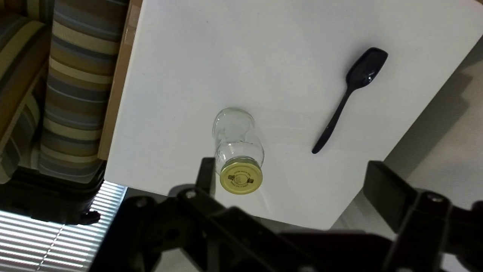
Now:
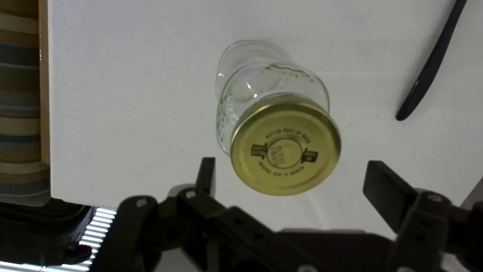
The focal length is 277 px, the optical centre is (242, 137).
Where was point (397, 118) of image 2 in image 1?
[312, 152]
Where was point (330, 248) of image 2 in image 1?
on the gripper
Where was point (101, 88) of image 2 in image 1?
[147, 123]
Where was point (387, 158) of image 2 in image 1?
[307, 173]
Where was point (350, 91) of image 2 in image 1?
[286, 136]
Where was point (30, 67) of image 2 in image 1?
[100, 102]
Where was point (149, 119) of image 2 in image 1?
[172, 141]
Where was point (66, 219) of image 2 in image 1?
[89, 191]
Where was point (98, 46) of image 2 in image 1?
[149, 102]
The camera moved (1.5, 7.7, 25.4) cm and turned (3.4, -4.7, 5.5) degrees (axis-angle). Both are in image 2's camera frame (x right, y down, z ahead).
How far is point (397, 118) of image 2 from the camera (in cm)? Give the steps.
In image 1: (312, 152)
Lens distortion: small
Without the rotation = (312, 152) rotated by (-3.4, 4.7, -5.5) degrees = (339, 161)
Shift in x = 339 - 397 = -58 px
Pixels from centre = 339 - 242 = 97 px
Depth = (focal length * move right - pixels from centre * move ahead) / shift = (277 * 1.5 - 97 * 25.4) / (-58) = (415.5 - 2463.8) / (-58) = -2048.3 / (-58) = 35.3 cm
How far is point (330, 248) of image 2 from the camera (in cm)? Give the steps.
In image 1: it moves with the camera, so can't triangulate
Depth by eye: about 8.8 cm
